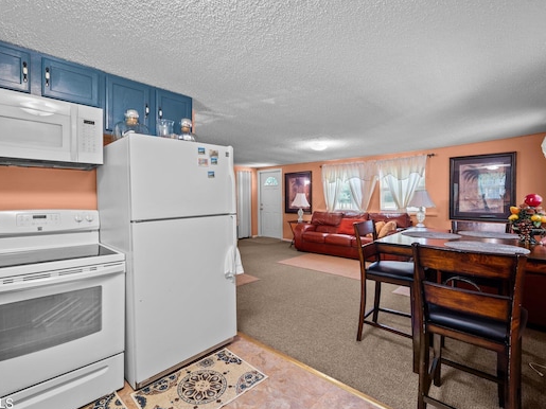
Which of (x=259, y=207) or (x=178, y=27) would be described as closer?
(x=178, y=27)

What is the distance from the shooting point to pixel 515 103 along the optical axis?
2.91 m

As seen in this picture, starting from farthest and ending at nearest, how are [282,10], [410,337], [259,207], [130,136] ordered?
[259,207], [410,337], [130,136], [282,10]

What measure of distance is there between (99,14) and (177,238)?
1.37 meters

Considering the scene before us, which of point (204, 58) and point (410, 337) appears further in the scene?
point (410, 337)

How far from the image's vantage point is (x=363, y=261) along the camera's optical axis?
2281 mm

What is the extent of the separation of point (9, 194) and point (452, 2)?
289 cm

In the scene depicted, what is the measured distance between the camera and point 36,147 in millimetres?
1601

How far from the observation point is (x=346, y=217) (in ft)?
20.7

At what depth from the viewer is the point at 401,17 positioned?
1.47 metres

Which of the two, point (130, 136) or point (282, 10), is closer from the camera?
point (282, 10)

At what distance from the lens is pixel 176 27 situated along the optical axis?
1476 millimetres

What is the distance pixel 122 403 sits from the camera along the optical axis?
1601 mm

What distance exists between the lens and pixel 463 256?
4.35 feet

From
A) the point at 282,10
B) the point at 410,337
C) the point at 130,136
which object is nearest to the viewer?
the point at 282,10

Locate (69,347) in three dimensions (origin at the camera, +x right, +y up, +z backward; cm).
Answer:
(-117, -81, -149)

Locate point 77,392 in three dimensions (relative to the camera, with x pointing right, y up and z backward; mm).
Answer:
(-1137, -1091, -1524)

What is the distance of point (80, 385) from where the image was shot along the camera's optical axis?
1531mm

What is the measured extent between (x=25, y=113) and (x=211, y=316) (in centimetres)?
184

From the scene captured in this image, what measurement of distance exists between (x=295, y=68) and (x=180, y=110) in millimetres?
1146

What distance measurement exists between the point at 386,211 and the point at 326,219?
4.33 feet

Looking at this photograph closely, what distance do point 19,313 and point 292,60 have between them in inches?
88.9

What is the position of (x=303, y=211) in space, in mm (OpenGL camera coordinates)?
(814, -179, -7446)
